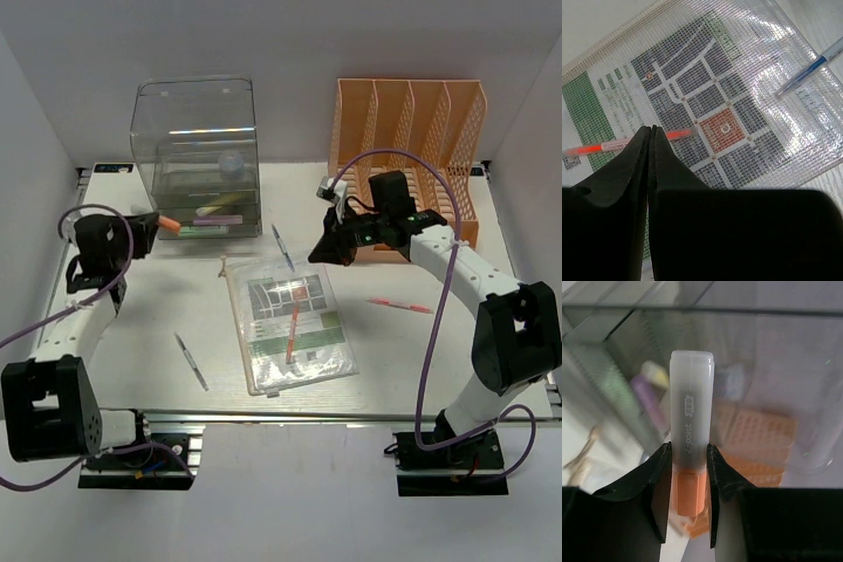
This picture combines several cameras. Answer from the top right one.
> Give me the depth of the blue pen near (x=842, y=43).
about 28.0 cm
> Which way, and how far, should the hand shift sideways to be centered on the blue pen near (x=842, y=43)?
right by 16.5 cm
